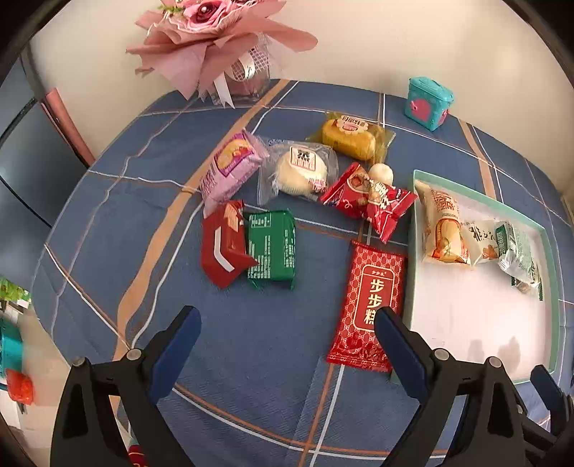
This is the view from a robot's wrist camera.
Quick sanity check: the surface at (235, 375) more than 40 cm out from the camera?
no

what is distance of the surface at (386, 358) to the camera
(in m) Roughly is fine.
0.16 m

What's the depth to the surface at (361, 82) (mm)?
377 mm

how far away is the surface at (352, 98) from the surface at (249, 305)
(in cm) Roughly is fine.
43 cm

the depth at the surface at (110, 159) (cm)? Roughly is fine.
37 cm

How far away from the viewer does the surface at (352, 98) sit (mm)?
363 mm

